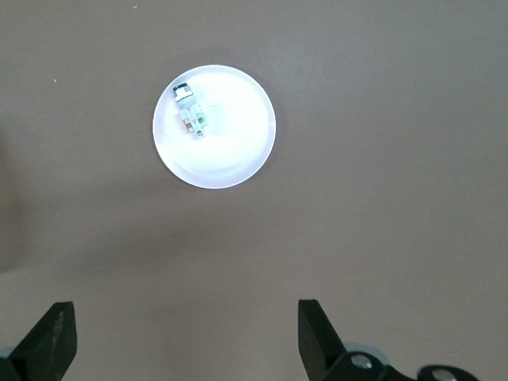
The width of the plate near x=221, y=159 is 184 mm.
